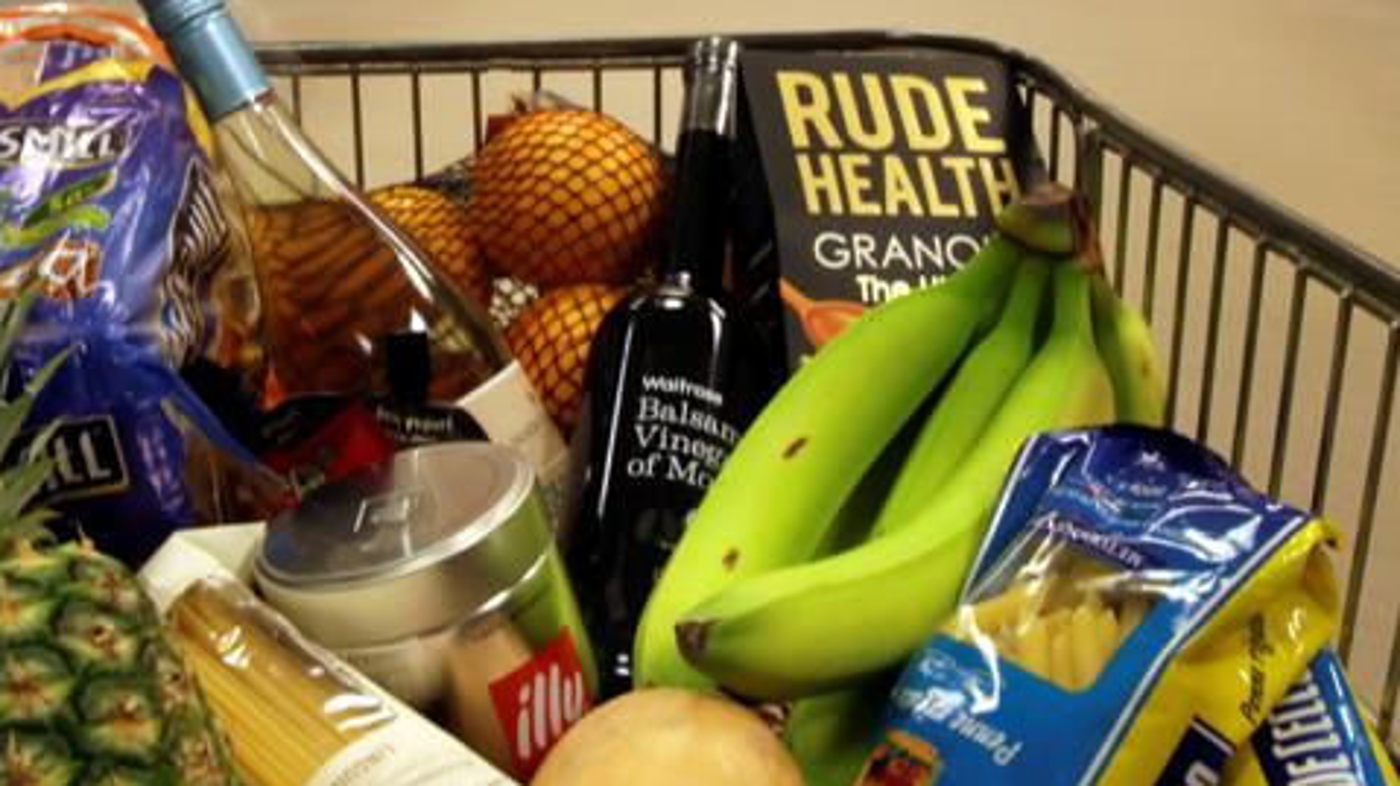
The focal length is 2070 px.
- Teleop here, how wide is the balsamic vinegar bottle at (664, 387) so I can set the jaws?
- 5.7 cm, roughly.
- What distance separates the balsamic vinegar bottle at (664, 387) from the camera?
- 65.8 cm.
